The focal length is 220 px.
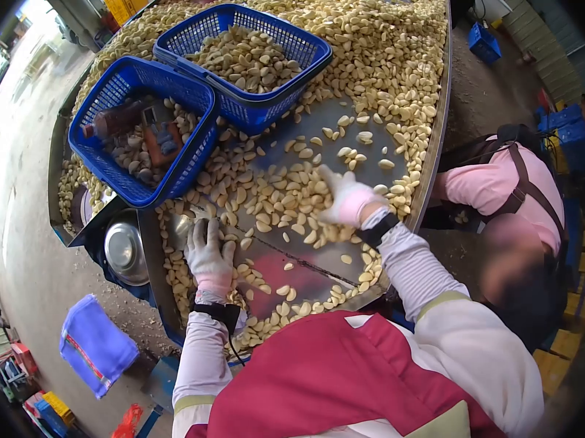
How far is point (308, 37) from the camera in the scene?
347 mm

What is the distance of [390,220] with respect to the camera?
1.110 feet

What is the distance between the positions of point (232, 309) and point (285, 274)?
0.144 m

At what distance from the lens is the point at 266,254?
0.478 meters

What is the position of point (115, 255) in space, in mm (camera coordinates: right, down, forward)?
(-431, 90, 412)

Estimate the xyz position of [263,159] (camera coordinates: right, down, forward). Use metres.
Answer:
(-0.064, -0.132, 0.484)

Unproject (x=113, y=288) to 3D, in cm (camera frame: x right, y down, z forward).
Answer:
(-129.3, 50.9, 117.8)

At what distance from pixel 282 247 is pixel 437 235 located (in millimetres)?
1409

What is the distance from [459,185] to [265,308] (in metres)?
0.542

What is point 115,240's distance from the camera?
409mm

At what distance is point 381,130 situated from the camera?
0.501 metres

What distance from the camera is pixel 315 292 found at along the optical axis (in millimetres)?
512

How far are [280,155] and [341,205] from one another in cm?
18.5

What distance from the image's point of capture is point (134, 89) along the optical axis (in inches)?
15.25

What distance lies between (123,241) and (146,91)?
14.99 inches

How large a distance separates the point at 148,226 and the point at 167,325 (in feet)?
0.756

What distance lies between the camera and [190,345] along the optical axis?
32.9 cm

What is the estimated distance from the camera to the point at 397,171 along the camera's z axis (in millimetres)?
511
